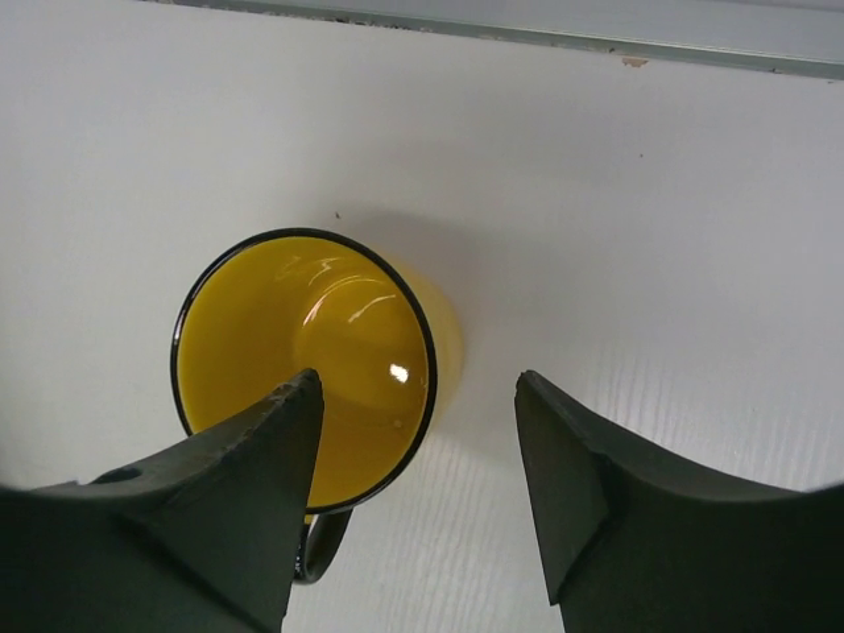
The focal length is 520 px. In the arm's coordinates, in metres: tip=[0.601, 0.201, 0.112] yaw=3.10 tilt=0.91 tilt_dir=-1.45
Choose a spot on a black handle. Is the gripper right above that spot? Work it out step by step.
Black handle: at (321, 540)
Spot straight below the gripper: (419, 380)
Gap right in the picture ≈ -0.039 m
Gap up in the picture ≈ -0.058 m
Picture right, in the arm's axes = (cos(yaw), sin(yaw)) = (cos(3.10), sin(3.10)) = (-0.999, 0.042)
Picture up, in the arm's axes = (-sin(yaw), cos(yaw)) = (-0.042, -0.999)
Move = gap right · picture right + gap up · picture up = -0.039 · (-0.999, 0.042) + (-0.058) · (-0.042, -0.999) = (0.041, 0.056) m
Goal = tip + move = (0.601, 0.201) + (0.041, 0.056) = (0.642, 0.257) m
Distance to move = √(0.041² + 0.056²) = 0.069 m
Lined up (within 0.02 m)? 0.069 ≥ 0.02, so no
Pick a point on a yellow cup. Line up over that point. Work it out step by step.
Yellow cup: at (294, 300)
Spot straight below the gripper: (419, 380)
Gap right in the picture ≈ -0.066 m
Gap up in the picture ≈ 0.027 m
Picture right, in the arm's axes = (cos(yaw), sin(yaw)) = (cos(3.10), sin(3.10)) = (-0.999, 0.042)
Picture up, in the arm's axes = (-sin(yaw), cos(yaw)) = (-0.042, -0.999)
Move = gap right · picture right + gap up · picture up = -0.066 · (-0.999, 0.042) + 0.027 · (-0.042, -0.999) = (0.065, -0.030) m
Goal = tip + move = (0.601, 0.201) + (0.065, -0.030) = (0.666, 0.171) m
Distance to move = √(0.065² + (-0.030)²) = 0.072 m
Lined up before the move (within 0.02 m)? 0.072 ≥ 0.02, so no
